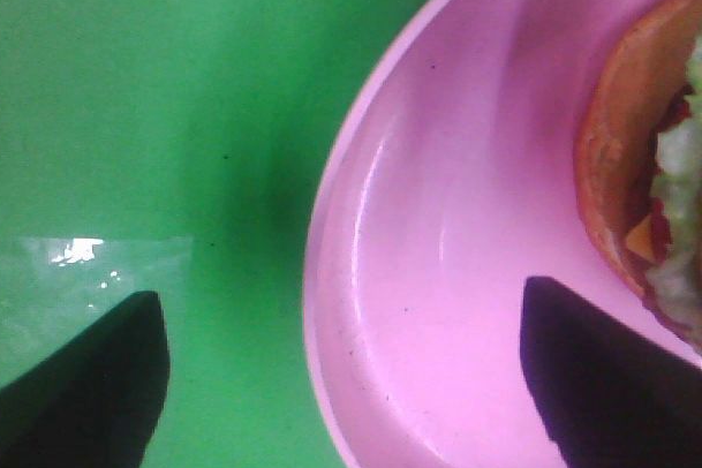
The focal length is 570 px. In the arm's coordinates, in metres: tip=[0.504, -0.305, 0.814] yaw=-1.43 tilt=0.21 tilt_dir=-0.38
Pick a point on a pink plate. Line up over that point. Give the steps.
Pink plate: pixel (427, 300)
Spot straight below the gripper: (315, 259)
Gap right in the image ≈ 0.035 m
Gap up in the image ≈ -0.017 m
Image right, in the arm's axes = (cos(yaw), sin(yaw)) = (cos(-1.43), sin(-1.43)) = (0.140, -0.990)
Image up, in the arm's axes = (-sin(yaw), cos(yaw)) = (0.990, 0.140)
Move = gap right × image right + gap up × image up = 0.035 × (0.140, -0.990) + (-0.017) × (0.990, 0.140) = (-0.012, -0.037) m
Goal = tip + move = (0.504, -0.305) + (-0.012, -0.037) = (0.492, -0.342) m
Length of the move = √((-0.012)² + (-0.037)²) = 0.039 m
Already lined up (within 0.02 m)? 0.039 ≥ 0.02, so no
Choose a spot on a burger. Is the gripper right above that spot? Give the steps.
Burger: pixel (646, 189)
Spot straight below the gripper: (315, 259)
Gap right in the image ≈ 0.075 m
Gap up in the image ≈ 0.025 m
Image right, in the arm's axes = (cos(yaw), sin(yaw)) = (cos(-1.43), sin(-1.43)) = (0.140, -0.990)
Image up, in the arm's axes = (-sin(yaw), cos(yaw)) = (0.990, 0.140)
Move = gap right × image right + gap up × image up = 0.075 × (0.140, -0.990) + 0.025 × (0.990, 0.140) = (0.035, -0.071) m
Goal = tip + move = (0.504, -0.305) + (0.035, -0.071) = (0.539, -0.376) m
Length of the move = √(0.035² + (-0.071)²) = 0.079 m
Lined up (within 0.02 m)? 0.079 ≥ 0.02, so no
